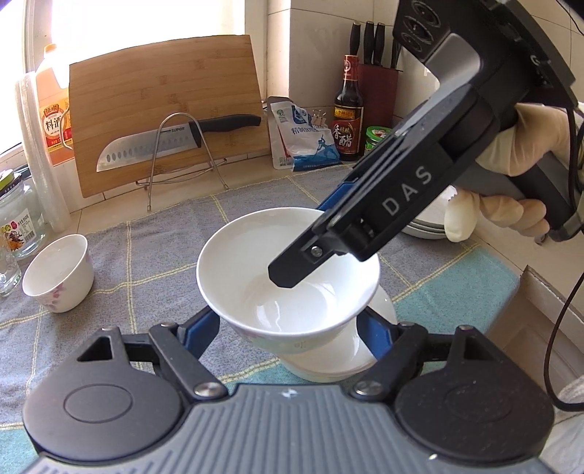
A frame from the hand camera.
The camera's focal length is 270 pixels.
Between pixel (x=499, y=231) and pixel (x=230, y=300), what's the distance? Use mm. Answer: Straight line: 469 mm.
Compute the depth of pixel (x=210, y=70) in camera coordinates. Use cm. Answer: About 40.2 cm.
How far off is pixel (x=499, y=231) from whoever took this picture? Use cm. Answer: 38.3 cm.
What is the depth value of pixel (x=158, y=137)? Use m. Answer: It's 0.376 m away.
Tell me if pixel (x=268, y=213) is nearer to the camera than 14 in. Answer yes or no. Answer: Yes
